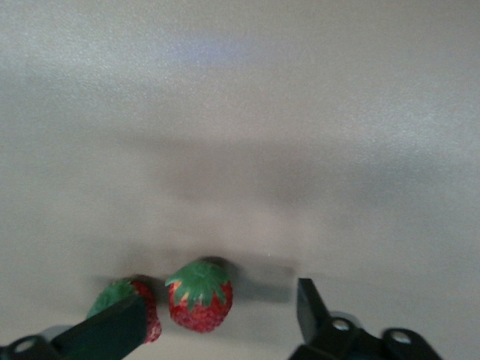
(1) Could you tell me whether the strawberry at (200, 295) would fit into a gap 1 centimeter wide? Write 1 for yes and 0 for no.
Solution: 0
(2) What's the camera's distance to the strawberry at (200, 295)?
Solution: 13.1 centimeters
